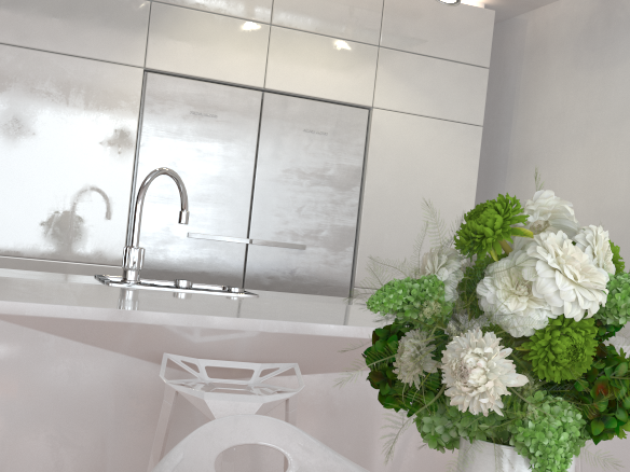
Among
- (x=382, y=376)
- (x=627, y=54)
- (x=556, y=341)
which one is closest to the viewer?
(x=556, y=341)

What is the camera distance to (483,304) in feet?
3.15

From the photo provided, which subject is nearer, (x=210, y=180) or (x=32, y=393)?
(x=32, y=393)

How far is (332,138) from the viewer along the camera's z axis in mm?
4807

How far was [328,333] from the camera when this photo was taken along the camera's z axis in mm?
2776

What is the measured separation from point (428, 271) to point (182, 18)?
12.4 ft

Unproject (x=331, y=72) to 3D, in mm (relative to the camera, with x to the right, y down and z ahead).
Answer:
(86, -808, 4783)

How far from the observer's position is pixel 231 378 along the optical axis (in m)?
2.80

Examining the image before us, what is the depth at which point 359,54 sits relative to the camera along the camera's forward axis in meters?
4.83

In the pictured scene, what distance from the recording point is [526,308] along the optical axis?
0.94 m

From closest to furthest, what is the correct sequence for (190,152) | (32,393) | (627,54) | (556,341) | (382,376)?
(556,341), (382,376), (32,393), (627,54), (190,152)

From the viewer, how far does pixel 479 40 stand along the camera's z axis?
5033mm

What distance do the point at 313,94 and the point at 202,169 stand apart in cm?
67

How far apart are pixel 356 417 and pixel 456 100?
254 cm

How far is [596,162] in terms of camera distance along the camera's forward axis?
14.6ft

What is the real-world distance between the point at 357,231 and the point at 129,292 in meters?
2.08

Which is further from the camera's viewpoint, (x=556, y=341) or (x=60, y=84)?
(x=60, y=84)

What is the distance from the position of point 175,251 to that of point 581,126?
205 cm

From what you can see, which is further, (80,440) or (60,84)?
(60,84)

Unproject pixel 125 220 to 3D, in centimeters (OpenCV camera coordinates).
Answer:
(-86, -7, 449)

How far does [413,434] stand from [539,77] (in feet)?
8.92

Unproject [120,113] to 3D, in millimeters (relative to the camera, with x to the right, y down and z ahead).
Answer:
(-878, -554, 4479)

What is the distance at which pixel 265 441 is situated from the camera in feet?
6.82
